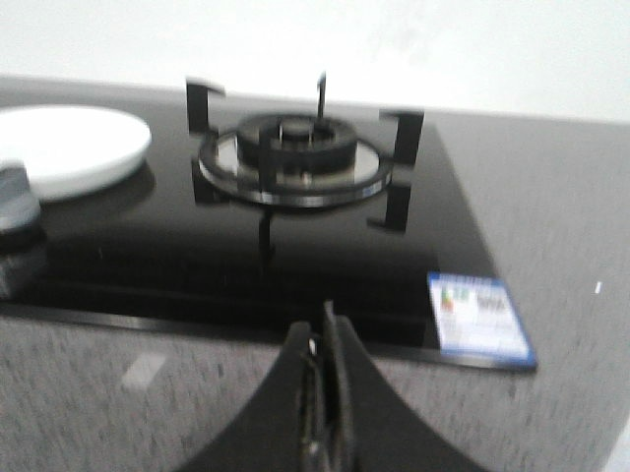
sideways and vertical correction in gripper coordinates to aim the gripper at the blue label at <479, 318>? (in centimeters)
To line the gripper up with the blue label at <479, 318> in its own frame, it should move 8.6 cm to the right and 6.8 cm down.

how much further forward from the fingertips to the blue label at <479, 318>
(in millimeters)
Still 130 mm.

